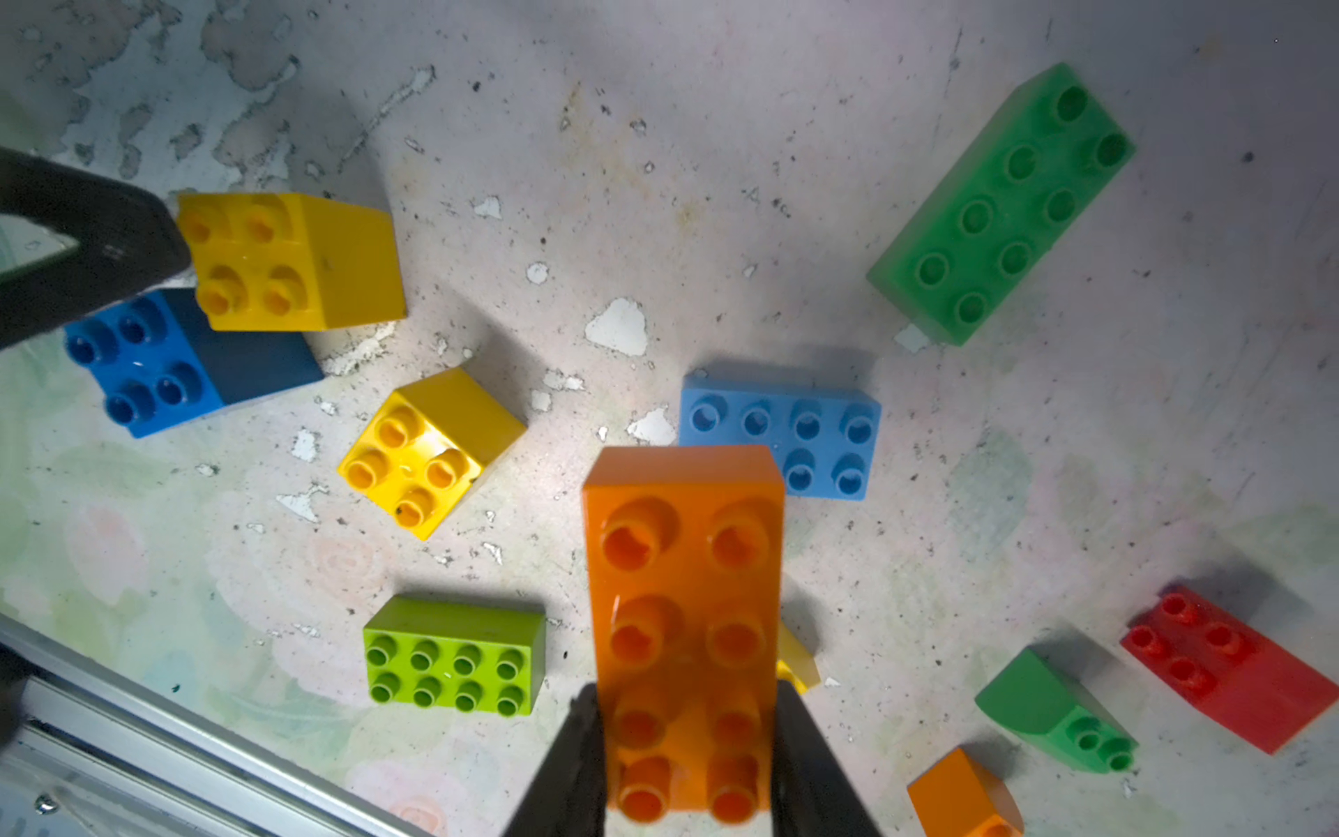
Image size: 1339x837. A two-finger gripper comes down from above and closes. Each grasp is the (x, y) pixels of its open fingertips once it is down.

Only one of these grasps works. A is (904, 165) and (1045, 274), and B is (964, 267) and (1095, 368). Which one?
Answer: A

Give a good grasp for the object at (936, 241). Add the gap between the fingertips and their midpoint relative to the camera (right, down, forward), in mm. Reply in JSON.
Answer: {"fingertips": [[914, 153], [1036, 281]], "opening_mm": 55, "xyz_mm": [93, -62, 145]}

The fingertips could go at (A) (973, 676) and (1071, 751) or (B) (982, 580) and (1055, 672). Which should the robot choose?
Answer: A

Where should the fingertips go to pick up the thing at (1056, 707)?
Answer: [[978, 744], [1105, 663]]

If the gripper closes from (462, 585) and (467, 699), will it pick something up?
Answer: Yes

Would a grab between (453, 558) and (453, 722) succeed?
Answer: Yes

